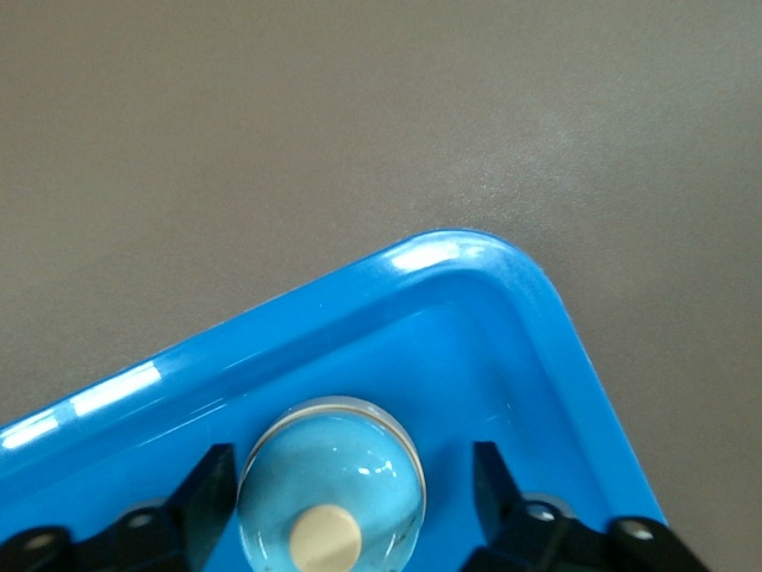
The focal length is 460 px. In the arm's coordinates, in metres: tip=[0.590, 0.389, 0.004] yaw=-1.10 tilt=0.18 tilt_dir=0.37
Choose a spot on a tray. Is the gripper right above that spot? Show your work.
Tray: pixel (445, 328)
Going straight down, the gripper lands at: (353, 455)
Offset right in the picture ≈ 0.035 m
Offset up in the picture ≈ 0.044 m
Picture right, in the arm's axes = (cos(yaw), sin(yaw)) = (cos(-1.10), sin(-1.10)) = (0.454, -0.891)
Picture up, in the arm's axes = (-sin(yaw), cos(yaw)) = (0.891, 0.454)
Move = offset right × picture right + offset up × picture up = 0.035 × (0.454, -0.891) + 0.044 × (0.891, 0.454) = (0.055, -0.011) m
Goal = tip + move = (0.590, 0.389) + (0.055, -0.011) = (0.645, 0.378) m
Length of the move = √(0.055² + (-0.011)²) = 0.056 m
Lined up (within 0.02 m)? 0.056 ≥ 0.02, so no
